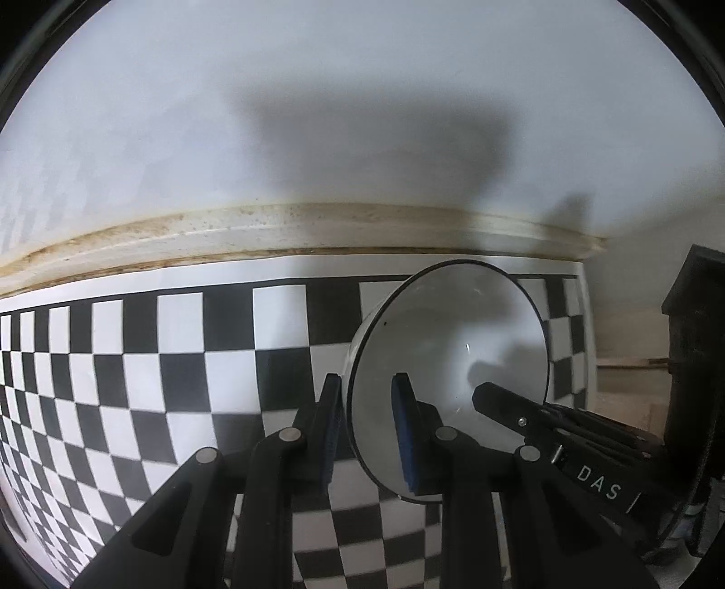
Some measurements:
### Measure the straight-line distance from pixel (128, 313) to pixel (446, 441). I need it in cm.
23.9 centimeters.

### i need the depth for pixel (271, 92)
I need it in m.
0.075 meters.

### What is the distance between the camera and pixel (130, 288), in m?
0.169 meters.

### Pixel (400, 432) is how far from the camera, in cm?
8.9 centimeters.

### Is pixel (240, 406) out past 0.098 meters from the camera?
Yes.

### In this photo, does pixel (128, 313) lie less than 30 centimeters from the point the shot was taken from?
Yes.

